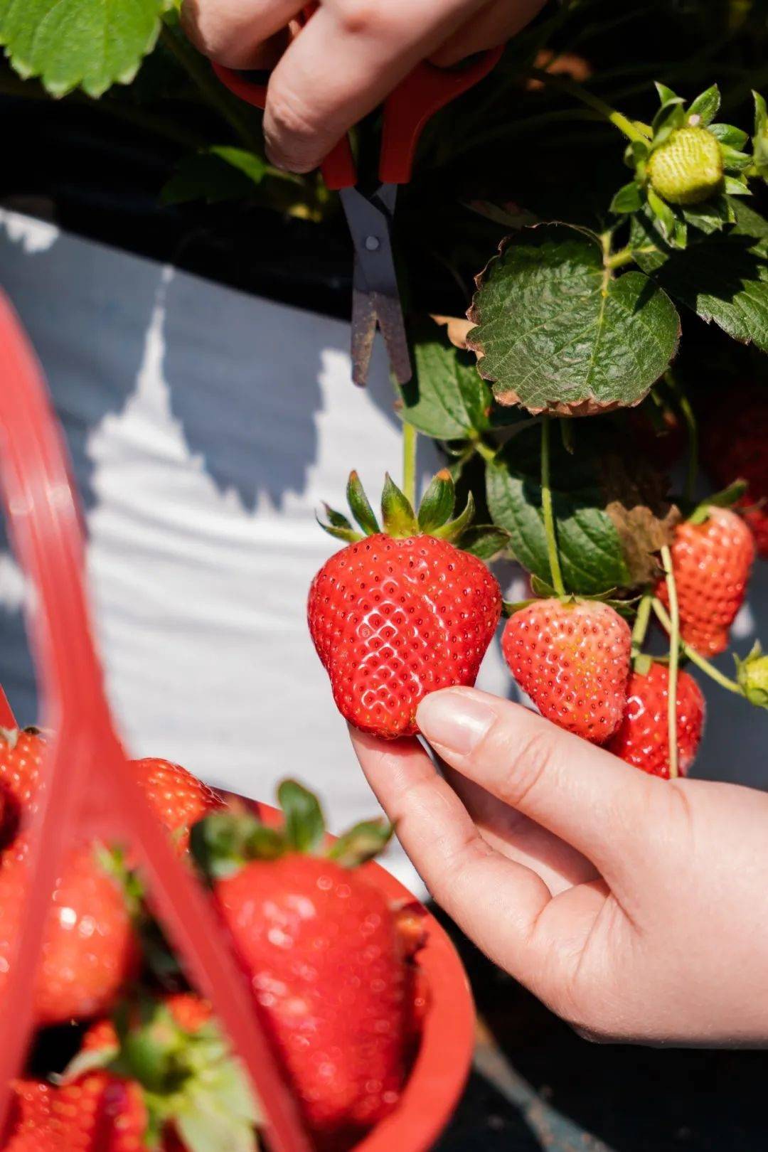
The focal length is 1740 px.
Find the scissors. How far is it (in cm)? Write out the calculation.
Position in the image: (379, 202)
Opposite edges: (313, 5), (365, 382)
Apparent size = sqrt((365 - 313)^2 + (382 - 5)^2) = 381 px
Actual size: about 9.6 cm
Distance = focal length * actual size / apparent size = 1740 * 9.6 / 381 = 43.8 cm
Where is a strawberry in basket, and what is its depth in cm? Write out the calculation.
Position in the image: (317, 954)
Opposite edges: (279, 791), (375, 1120)
Apparent size = sqrt((375 - 279)^2 + (1120 - 791)^2) = 343 px
Actual size: about 6.8 cm
Distance = focal length * actual size / apparent size = 1740 * 6.8 / 343 = 34.5 cm
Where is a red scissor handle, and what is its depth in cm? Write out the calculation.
Position in the image: (395, 114)
Opposite edges: (236, 96), (496, 63)
Apparent size = sqrt((496 - 236)^2 + (96 - 63)^2) = 262 px
Actual size: about 6.3 cm
Distance = focal length * actual size / apparent size = 1740 * 6.3 / 262 = 41.8 cm
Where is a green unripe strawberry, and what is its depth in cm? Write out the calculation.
Position in the image: (686, 166)
Opposite edges: (663, 197), (712, 135)
Apparent size = sqrt((712 - 663)^2 + (197 - 135)^2) = 79 px
Actual size: about 1.8 cm
Distance = focal length * actual size / apparent size = 1740 * 1.8 / 79 = 39.6 cm
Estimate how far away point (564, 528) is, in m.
0.458
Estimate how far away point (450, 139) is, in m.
0.465
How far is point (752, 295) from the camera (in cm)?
42.9
